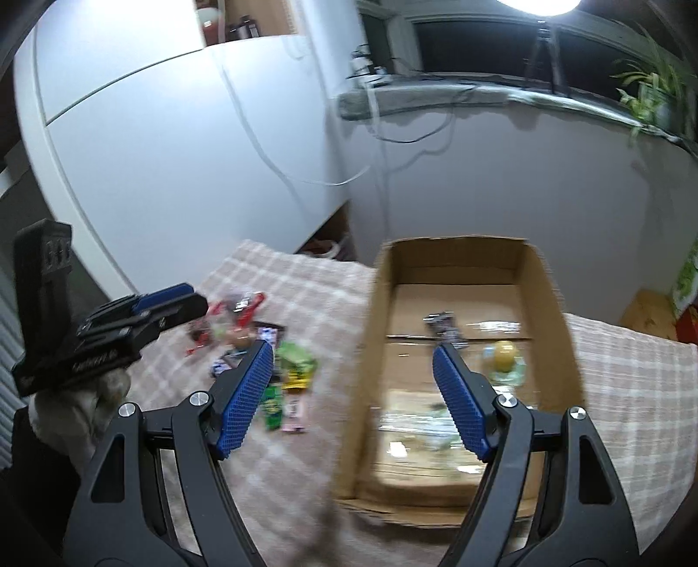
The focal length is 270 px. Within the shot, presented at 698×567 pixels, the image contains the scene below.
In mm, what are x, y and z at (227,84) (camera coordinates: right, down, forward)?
(-234, -361, 374)

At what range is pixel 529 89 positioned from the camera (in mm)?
398

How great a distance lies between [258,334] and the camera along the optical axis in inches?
11.92

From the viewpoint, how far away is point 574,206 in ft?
1.51

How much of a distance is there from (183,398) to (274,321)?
0.16m

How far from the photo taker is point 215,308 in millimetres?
347

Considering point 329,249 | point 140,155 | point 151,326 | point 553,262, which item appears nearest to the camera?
point 151,326

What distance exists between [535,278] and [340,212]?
69.4 cm

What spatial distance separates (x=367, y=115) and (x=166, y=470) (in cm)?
78.1

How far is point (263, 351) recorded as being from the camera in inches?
4.11

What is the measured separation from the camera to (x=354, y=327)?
299 mm

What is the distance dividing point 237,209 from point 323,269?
9.74 inches

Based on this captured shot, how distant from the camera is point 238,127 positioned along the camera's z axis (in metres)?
0.43

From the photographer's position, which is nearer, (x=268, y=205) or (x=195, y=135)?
(x=195, y=135)

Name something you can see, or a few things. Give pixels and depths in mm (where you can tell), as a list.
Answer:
- dark foil packet (445,325): 256 mm
- open cardboard box (375,332): 242 mm
- potted plant (650,87)

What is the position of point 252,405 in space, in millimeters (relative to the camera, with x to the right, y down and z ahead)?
(-36, 48, 86)

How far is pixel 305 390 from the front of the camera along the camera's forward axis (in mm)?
250

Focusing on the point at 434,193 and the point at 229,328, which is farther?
the point at 434,193
